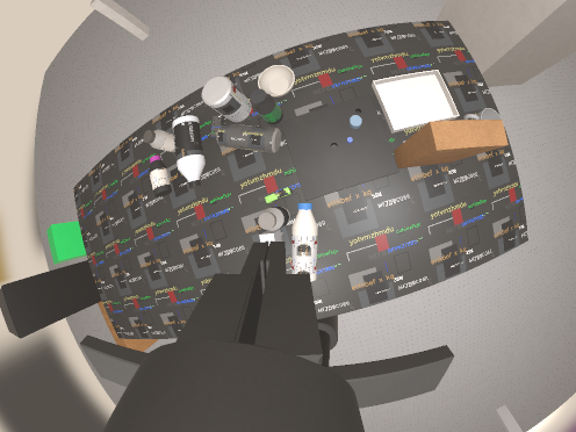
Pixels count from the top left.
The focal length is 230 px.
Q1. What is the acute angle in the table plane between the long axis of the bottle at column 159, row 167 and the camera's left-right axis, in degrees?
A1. 70

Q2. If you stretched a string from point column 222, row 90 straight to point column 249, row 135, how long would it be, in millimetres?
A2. 109

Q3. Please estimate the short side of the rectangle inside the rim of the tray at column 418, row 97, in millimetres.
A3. 117

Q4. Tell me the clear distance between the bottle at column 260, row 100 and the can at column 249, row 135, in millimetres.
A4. 15

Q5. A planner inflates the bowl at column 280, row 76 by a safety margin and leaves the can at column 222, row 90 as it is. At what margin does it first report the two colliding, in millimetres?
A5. 35

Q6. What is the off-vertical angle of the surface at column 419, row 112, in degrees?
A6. 90

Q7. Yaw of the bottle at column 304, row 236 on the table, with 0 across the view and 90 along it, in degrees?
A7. 90

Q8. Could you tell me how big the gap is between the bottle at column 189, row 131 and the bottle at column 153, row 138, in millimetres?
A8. 11

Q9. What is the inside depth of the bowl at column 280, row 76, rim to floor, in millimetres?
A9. 29

